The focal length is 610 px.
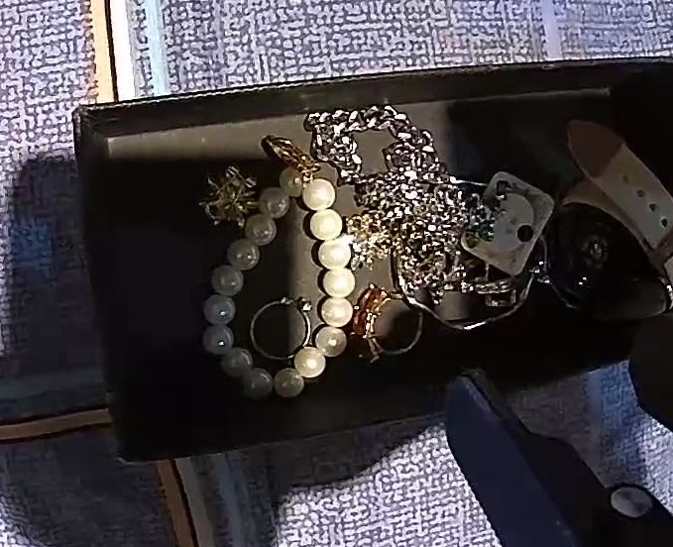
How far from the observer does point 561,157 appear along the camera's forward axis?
0.217 meters

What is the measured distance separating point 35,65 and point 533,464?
18.4 cm

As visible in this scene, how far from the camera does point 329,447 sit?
0.667ft

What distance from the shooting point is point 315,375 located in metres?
0.197

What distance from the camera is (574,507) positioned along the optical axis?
81 millimetres

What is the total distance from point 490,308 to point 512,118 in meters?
0.068

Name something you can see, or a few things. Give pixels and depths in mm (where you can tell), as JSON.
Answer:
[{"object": "pearl bracelet", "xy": [320, 273]}, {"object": "silver chain", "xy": [400, 185]}, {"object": "white-strapped watch", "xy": [637, 209], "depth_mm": 163}, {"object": "black tray", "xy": [146, 255], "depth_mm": 186}]

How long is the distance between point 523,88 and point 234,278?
11.8cm

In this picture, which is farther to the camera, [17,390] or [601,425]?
[601,425]

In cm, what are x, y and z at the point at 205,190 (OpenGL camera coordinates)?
(-4.1, 2.6, -18.8)

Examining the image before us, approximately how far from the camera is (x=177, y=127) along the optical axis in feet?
0.600

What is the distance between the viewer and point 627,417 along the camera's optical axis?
9.06 inches

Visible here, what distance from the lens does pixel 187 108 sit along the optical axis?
158mm

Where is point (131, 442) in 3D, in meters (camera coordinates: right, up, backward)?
(-0.053, -0.046, -0.152)

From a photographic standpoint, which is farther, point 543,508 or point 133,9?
point 133,9

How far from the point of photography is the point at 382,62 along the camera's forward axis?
0.658 feet

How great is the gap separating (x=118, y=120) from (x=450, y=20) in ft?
0.403
